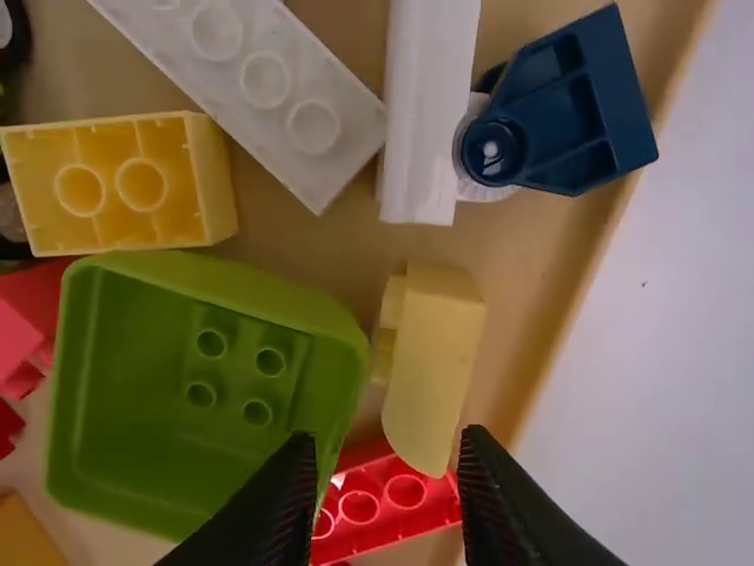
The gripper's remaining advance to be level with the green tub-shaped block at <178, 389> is 0.033 m.
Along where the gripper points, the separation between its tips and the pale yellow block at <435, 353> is 0.021 m.
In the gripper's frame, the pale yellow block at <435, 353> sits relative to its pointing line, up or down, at 0.010 m up.
